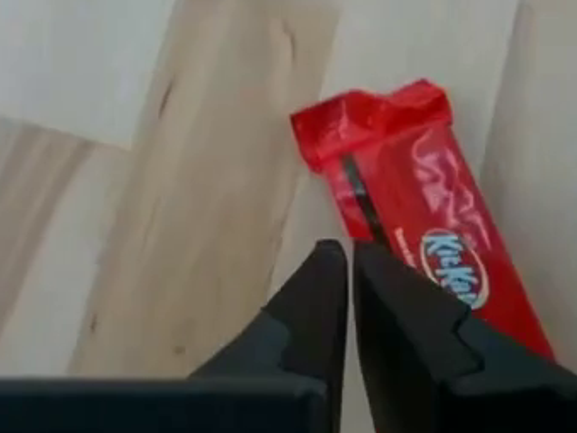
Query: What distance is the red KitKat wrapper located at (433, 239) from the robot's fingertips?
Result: approximately 0.024m
